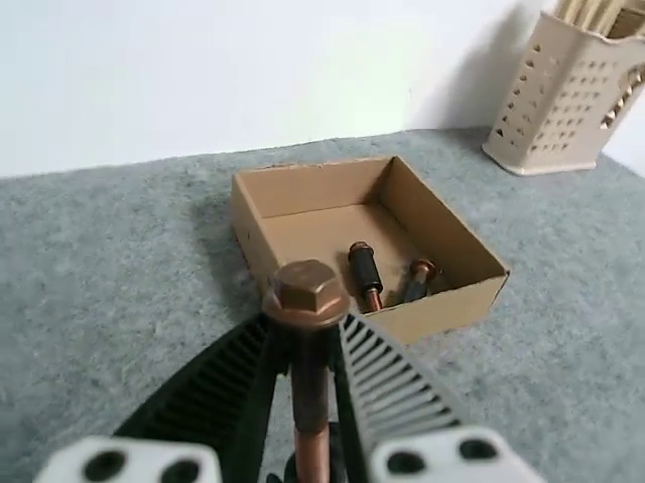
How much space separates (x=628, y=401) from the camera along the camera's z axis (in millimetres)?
306

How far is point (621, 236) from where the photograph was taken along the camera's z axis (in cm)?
45.6

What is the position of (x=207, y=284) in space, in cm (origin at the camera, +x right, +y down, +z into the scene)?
(-8.3, 3.1, 32.8)

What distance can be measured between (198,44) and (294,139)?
142mm

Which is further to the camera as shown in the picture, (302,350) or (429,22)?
(429,22)

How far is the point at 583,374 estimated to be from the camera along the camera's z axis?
1.045ft

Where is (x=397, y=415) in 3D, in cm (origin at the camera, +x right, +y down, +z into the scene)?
(1.4, 3.3, 8.5)

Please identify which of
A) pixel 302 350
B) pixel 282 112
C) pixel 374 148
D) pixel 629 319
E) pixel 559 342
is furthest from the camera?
pixel 374 148

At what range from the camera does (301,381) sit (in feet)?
0.407

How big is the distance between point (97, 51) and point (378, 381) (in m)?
0.368

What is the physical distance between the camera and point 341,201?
1.359 feet

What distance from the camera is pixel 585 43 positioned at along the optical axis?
41.8cm

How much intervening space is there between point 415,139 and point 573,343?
295mm

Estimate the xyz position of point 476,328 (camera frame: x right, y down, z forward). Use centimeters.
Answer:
(11.3, 6.5, 33.6)

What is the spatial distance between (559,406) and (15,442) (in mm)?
316

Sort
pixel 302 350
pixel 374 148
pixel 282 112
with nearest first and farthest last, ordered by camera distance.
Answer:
pixel 302 350 → pixel 282 112 → pixel 374 148

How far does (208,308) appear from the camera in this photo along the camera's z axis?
312 millimetres

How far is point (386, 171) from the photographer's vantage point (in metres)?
0.416

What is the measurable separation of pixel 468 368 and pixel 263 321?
0.230m

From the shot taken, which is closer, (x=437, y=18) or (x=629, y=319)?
(x=629, y=319)

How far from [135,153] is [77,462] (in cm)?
39.1

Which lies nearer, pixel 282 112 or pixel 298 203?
pixel 298 203

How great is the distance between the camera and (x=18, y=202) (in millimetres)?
360
